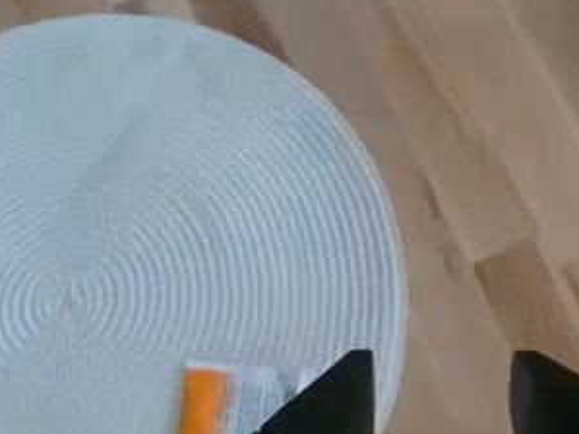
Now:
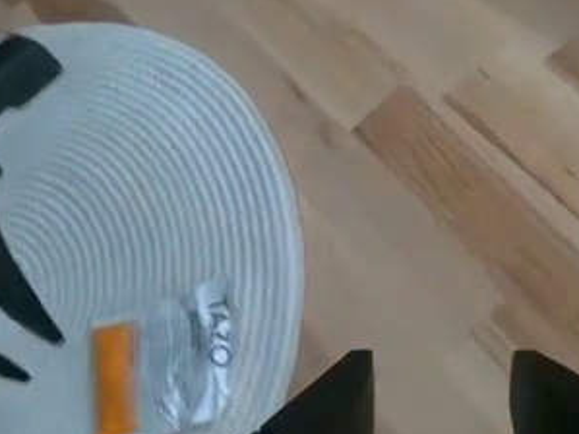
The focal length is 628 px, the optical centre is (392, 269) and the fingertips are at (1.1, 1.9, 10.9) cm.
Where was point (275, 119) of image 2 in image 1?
[406, 221]
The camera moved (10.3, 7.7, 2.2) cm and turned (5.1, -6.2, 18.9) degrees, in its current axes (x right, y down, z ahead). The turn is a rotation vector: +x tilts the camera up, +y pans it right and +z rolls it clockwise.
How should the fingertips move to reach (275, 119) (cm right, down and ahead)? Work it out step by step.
In image 1: (406, 221)
Lens distortion: small
With the camera's turn undone = (406, 221) rotated by (-5.1, 6.2, -18.9) degrees = (466, 263)
Parallax in x = 466 − 275 = 191 px
Pixels from centre = 466 − 392 = 74 px
Depth = (focal length × move right − pixels from centre × move ahead) / parallax = (628 × 10.3 − 74 × 2.2) / 191 = (6468.4 − 162.8) / 191 = 6305.6 / 191 = 33.0 cm
Right of the camera = (x − centre x) × depth / focal length = (275 − 392) × 33.0 / 628 = -6.1 cm
Down from the camera = (y − centre y) × depth / focal length = (119 − 269) × 33.0 / 628 = -7.9 cm
From the fingertips = (right, down, depth) − fingertips = (-6.1, -7.9, 33.0) − (1.1, 1.9, 10.9) = (-7.2, -9.8, 22.1) cm
Would closing now pinch that exact spot? no
